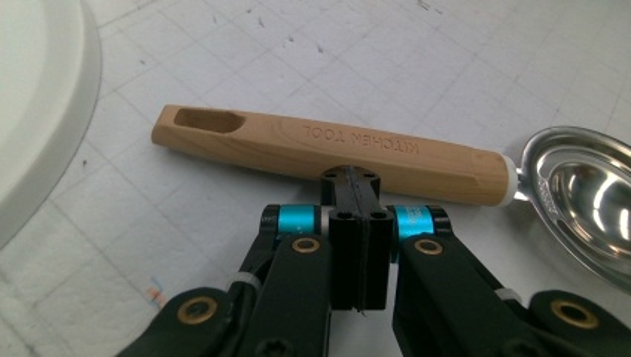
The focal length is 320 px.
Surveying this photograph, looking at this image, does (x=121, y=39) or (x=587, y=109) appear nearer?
(x=121, y=39)

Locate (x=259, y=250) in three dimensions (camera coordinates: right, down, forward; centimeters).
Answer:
(-1.3, 1.6, 7.4)

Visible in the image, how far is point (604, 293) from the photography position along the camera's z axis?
4.71 inches

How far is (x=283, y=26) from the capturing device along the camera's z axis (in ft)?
0.500

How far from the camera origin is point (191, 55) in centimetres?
13.5

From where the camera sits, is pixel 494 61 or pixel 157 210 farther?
pixel 494 61

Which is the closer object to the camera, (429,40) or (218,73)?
(218,73)

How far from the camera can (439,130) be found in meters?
0.140

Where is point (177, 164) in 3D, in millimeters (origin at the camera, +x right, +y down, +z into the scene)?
(-48, -5, 113)

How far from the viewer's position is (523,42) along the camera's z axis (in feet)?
0.585

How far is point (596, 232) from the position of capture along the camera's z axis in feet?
0.416

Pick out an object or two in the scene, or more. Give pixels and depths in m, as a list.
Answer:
- bowl (588,201): 0.134 m
- handle (328,149): 0.100 m

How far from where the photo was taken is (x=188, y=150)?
109 millimetres

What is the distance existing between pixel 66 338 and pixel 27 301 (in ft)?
0.051

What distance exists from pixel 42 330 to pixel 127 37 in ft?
0.363

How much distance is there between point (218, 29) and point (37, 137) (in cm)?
8.2

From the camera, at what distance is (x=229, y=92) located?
130mm

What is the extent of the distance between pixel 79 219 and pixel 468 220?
0.134 metres
